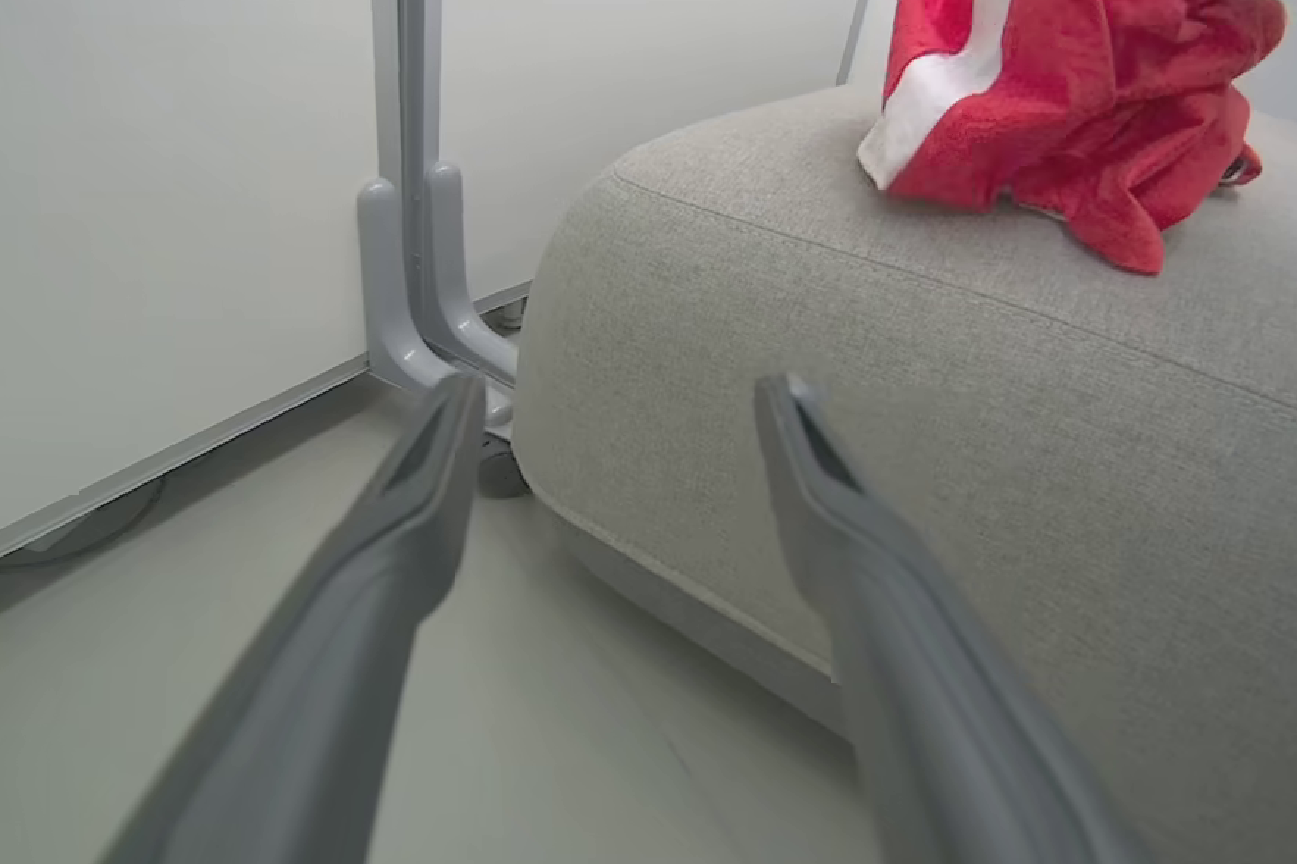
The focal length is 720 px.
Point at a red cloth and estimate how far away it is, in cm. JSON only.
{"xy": [1084, 30], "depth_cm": 28.3}
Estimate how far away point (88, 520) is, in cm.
54.8
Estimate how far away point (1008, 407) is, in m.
0.291
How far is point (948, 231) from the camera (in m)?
0.328
